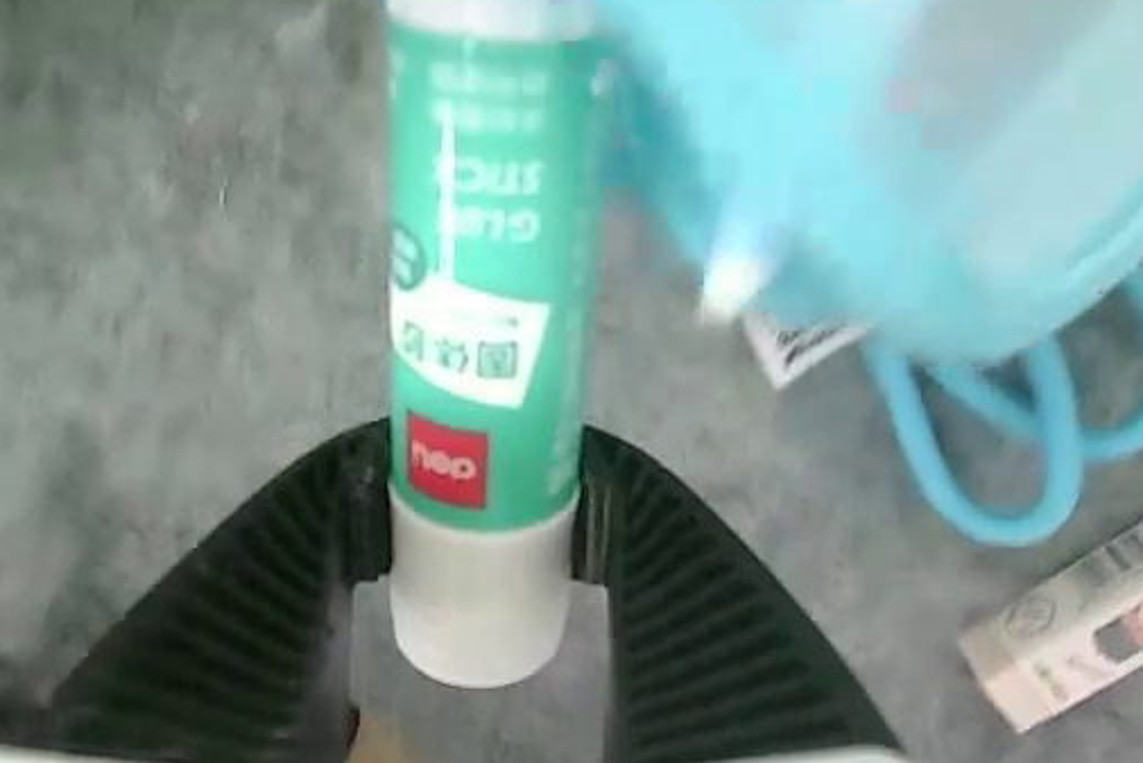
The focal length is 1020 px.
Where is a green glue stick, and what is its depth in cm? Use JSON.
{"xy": [483, 272], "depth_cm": 10.2}
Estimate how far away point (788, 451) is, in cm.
19.9
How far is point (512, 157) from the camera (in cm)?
9.6
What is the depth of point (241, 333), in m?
0.190
